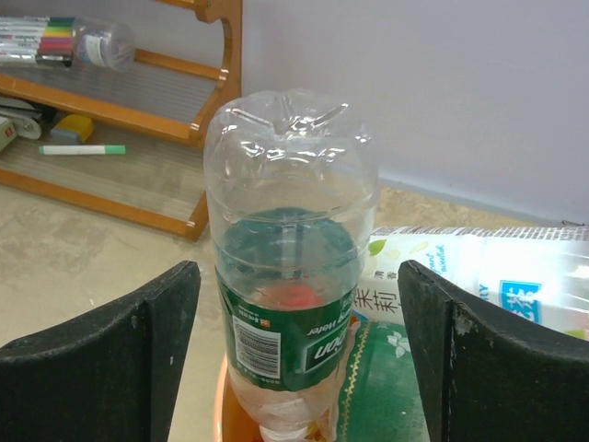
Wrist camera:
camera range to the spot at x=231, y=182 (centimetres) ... 14
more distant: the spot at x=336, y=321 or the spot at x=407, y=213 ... spot at x=407, y=213
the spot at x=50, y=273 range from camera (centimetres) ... 51
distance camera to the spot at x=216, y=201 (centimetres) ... 15
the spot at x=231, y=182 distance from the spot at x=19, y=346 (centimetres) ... 8
